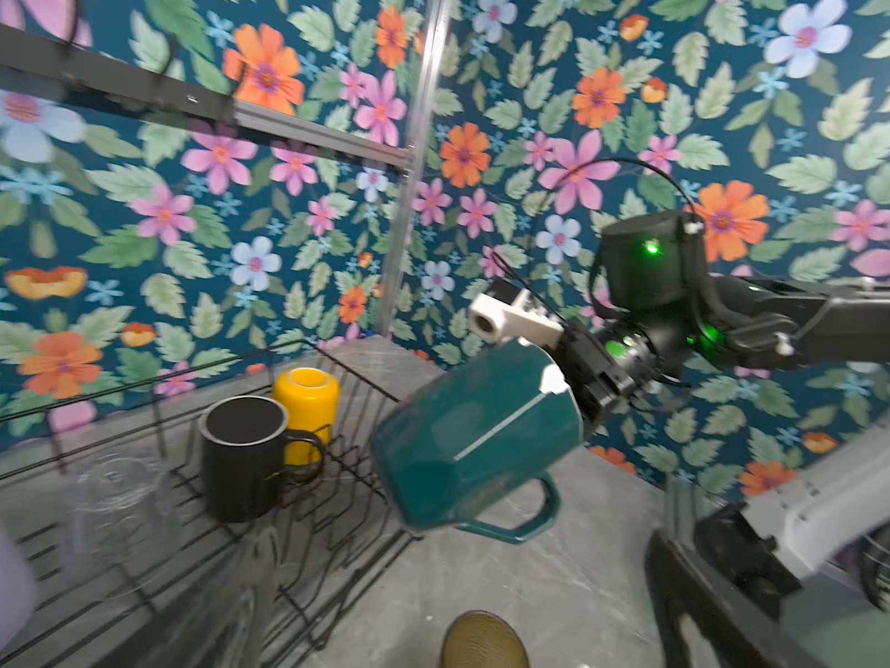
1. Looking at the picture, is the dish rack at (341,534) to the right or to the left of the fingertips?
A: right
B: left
B
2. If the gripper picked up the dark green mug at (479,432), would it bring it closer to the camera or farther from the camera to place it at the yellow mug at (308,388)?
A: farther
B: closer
A
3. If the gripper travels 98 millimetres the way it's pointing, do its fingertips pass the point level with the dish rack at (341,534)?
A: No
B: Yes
A
